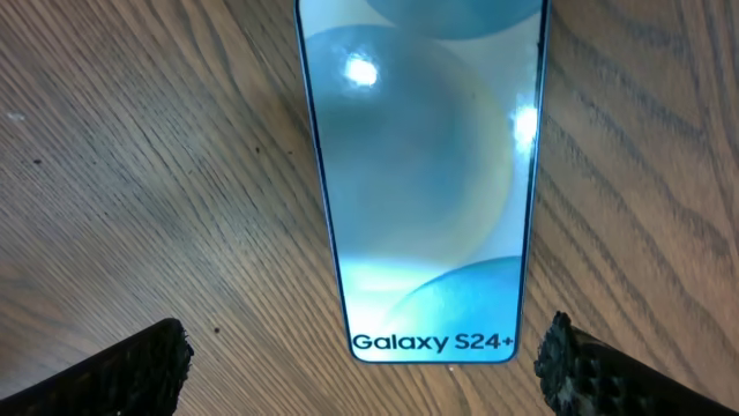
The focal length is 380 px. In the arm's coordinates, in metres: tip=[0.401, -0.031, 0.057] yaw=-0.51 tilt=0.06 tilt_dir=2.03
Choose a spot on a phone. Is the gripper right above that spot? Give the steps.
Phone: pixel (424, 67)
Going straight down, the gripper lands at: (376, 237)
Offset right in the picture ≈ 0.014 m
Offset up in the picture ≈ 0.063 m
Picture right, in the arm's axes = (cos(yaw), sin(yaw)) = (cos(-0.51), sin(-0.51)) = (0.873, -0.488)
Picture up, in the arm's axes = (-sin(yaw), cos(yaw)) = (0.488, 0.873)
Move = offset right × picture right + offset up × picture up = 0.014 × (0.873, -0.488) + 0.063 × (0.488, 0.873) = (0.043, 0.048) m
Target = tip + move = (0.401, -0.031) + (0.043, 0.048) = (0.444, 0.017) m
Distance to move = √(0.043² + 0.048²) = 0.064 m
Lined up (within 0.02 m)? 0.064 ≥ 0.02, so no
